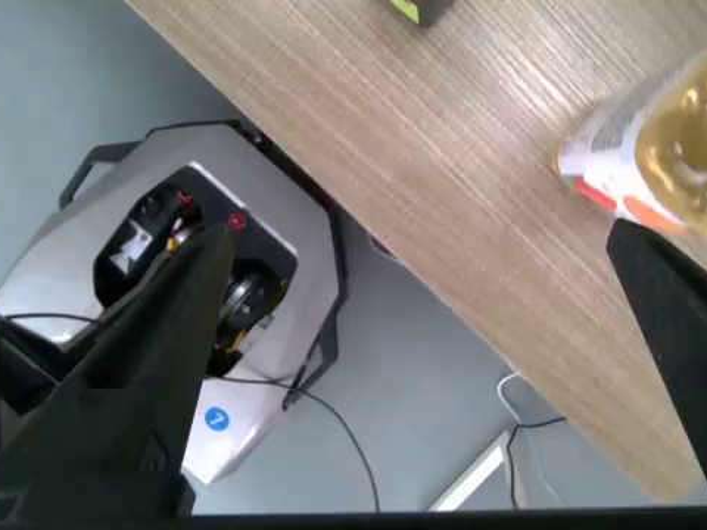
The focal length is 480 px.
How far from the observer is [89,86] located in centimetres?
110.3

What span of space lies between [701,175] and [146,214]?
2.980 ft

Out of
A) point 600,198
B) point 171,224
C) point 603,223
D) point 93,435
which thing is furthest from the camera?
point 171,224

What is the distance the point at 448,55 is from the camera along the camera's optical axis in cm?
27.9

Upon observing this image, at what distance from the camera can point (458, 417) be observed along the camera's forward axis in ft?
3.523

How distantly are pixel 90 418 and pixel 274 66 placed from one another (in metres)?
0.268

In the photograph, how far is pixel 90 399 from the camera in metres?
0.075

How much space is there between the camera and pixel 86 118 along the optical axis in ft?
3.667

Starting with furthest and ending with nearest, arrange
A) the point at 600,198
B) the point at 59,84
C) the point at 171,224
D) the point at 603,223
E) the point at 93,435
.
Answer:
1. the point at 59,84
2. the point at 171,224
3. the point at 603,223
4. the point at 600,198
5. the point at 93,435

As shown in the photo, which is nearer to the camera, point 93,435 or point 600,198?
point 93,435

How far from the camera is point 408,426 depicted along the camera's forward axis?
3.597 feet

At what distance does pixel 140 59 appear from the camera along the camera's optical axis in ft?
3.533

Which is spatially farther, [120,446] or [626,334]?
[626,334]

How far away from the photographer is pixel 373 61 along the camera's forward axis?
0.287m

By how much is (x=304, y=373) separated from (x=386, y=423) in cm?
24.4

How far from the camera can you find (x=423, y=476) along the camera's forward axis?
43.79 inches

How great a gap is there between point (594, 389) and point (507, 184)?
0.482 feet

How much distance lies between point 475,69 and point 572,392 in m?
0.215

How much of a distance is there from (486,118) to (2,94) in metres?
1.261

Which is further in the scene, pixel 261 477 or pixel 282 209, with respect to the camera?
pixel 261 477

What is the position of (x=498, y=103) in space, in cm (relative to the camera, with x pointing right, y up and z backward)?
(8.7, 9.6, -28.0)

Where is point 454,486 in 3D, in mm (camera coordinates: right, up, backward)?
(233, -508, -1081)

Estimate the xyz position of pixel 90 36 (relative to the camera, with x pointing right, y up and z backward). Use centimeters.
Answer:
(-57.8, 50.7, -108.1)
